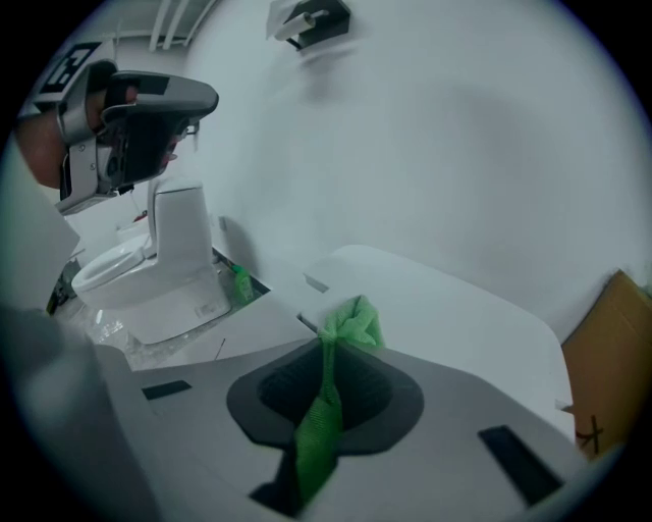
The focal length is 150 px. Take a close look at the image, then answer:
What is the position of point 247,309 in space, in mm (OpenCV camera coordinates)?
(-89, 52, 153)

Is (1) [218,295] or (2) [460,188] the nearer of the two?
(2) [460,188]

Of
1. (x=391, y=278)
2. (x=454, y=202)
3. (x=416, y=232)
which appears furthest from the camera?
(x=416, y=232)

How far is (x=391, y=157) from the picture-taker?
0.263 metres

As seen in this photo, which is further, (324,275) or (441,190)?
(441,190)

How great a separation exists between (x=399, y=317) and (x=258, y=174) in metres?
0.635

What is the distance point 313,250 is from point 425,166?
374mm

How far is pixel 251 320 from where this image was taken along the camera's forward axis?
0.142 meters

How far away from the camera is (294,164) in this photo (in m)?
0.409

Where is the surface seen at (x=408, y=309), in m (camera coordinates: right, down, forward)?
(0.089, 0.054, 0.158)

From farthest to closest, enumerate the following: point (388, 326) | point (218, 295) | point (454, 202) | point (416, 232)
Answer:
point (218, 295)
point (416, 232)
point (454, 202)
point (388, 326)

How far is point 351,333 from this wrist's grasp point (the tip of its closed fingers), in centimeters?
2.5

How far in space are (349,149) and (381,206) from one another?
0.150 metres

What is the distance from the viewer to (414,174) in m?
0.253

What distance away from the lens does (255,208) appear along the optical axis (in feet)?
1.950

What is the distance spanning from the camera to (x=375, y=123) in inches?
9.77

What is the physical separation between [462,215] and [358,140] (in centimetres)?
26.3

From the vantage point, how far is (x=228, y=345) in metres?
0.116

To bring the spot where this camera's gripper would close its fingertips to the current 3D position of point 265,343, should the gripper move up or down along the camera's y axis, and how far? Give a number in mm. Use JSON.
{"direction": "down", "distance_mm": 20}

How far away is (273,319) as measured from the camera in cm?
14.5

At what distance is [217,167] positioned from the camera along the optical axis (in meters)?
0.679

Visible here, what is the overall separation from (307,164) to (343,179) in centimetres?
12.8

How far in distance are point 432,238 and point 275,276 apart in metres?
0.624

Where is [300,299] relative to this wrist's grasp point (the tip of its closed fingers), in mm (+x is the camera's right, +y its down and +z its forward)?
(-25, -10, 63)

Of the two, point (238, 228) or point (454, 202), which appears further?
point (238, 228)

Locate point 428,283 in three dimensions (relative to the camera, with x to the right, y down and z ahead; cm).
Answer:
(14.1, 3.2, 19.5)

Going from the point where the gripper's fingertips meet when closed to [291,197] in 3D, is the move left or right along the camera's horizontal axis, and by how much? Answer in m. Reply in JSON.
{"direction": "left", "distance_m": 0.110}
